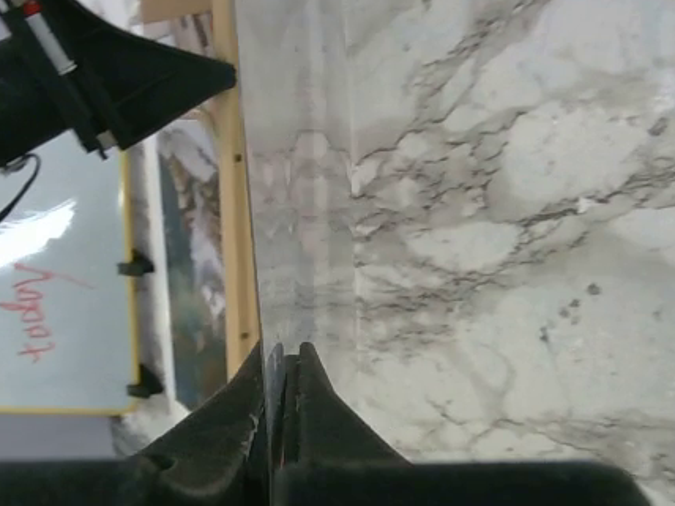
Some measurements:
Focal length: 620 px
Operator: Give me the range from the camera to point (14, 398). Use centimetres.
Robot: 70.9 cm
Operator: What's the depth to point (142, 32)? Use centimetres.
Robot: 60.7 cm
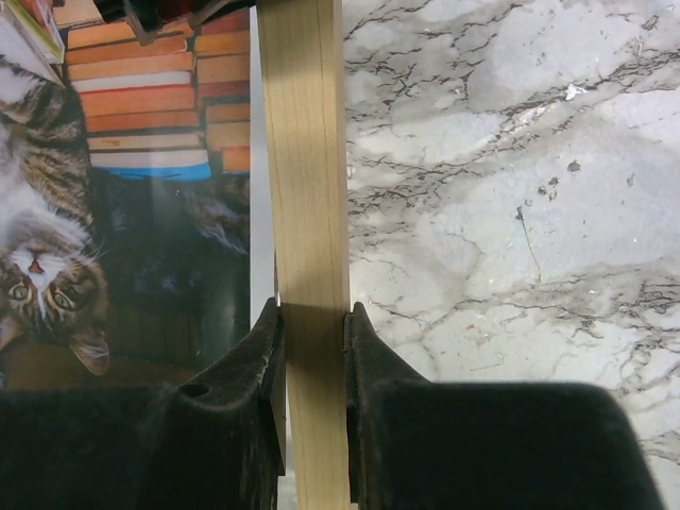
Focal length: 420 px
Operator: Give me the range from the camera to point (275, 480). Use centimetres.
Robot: 7.7 cm
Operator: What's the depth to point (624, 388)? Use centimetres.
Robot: 23.4 cm
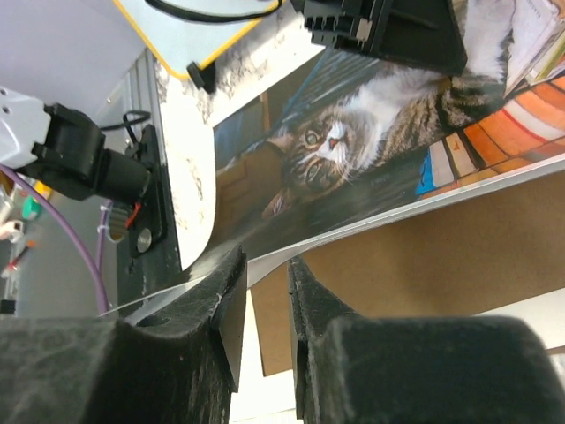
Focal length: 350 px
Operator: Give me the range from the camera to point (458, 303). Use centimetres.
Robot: 20.2 cm
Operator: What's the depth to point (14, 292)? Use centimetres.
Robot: 72.0 cm
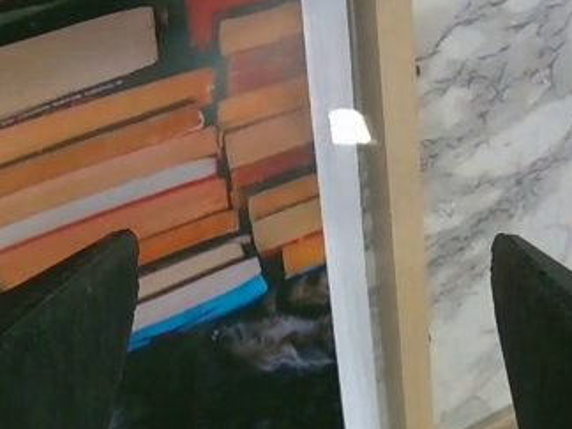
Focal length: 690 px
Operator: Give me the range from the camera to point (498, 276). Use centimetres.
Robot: 14.0 cm
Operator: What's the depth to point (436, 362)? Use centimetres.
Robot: 33.4 cm
